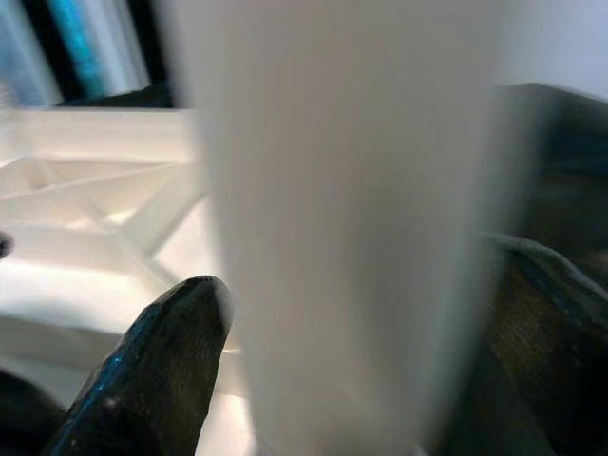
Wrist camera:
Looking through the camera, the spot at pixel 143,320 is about 71 millimeters away.
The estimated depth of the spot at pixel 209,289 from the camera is 88 millimeters.
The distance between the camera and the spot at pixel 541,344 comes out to 76 millimeters.
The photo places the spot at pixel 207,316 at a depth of 87 millimeters.
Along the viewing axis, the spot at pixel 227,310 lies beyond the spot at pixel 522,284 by 27 millimeters.
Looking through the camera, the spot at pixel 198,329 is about 84 millimeters away.
